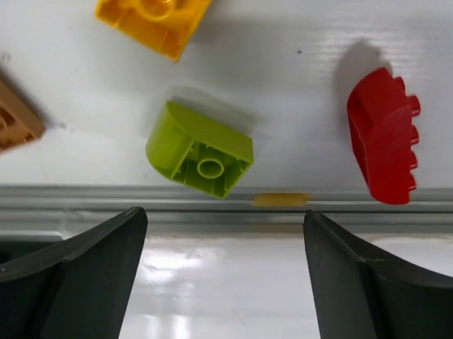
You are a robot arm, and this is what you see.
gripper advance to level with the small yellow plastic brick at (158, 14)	3.1 cm.
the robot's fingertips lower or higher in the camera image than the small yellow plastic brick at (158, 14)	Lower.
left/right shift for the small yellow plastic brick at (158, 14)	Left by 2.0 cm.
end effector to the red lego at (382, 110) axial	2.3 cm.
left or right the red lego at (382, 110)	Right.
